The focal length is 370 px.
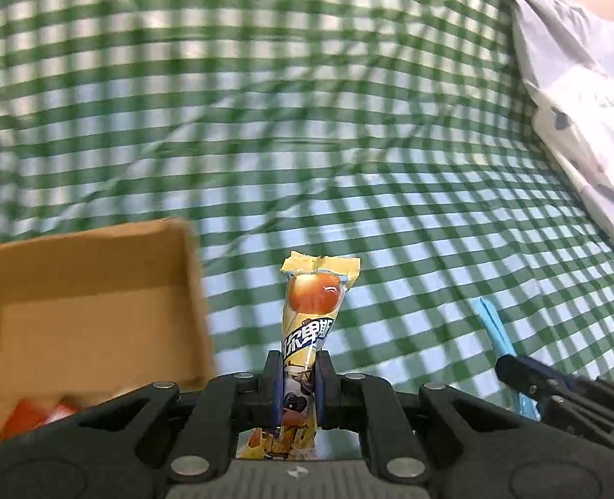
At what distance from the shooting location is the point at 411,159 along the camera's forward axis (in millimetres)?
702

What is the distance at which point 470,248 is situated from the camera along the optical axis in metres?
0.57

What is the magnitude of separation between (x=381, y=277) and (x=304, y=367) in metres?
0.39

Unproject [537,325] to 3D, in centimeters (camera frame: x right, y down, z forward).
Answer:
(35.1, 11.0, 46.7)

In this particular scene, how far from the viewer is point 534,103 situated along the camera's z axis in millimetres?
794

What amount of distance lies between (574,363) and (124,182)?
750 mm

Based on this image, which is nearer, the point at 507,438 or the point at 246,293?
the point at 507,438

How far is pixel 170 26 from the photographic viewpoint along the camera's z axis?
0.48 m

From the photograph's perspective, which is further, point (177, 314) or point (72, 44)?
point (72, 44)

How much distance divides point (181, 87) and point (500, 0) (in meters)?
0.75

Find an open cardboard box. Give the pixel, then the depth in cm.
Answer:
(79, 305), 37.9 cm

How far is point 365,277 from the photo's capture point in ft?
1.66

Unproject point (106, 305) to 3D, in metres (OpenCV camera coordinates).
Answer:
(-0.240, 0.064, 0.387)

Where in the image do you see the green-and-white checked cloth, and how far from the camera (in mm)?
[311,137], 616 mm

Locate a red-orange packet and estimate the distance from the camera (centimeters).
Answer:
(39, 413), 27.2 centimeters

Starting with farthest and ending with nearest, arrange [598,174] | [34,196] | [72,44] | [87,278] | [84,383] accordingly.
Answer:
[598,174] → [34,196] → [72,44] → [87,278] → [84,383]

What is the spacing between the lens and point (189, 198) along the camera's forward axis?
0.55 metres

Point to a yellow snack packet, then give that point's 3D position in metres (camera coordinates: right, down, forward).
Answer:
(311, 316), at (0.002, 0.028, 0.151)

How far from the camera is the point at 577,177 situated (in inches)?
27.99

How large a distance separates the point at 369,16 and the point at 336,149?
0.886ft

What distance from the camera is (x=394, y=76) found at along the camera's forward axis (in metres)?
0.64
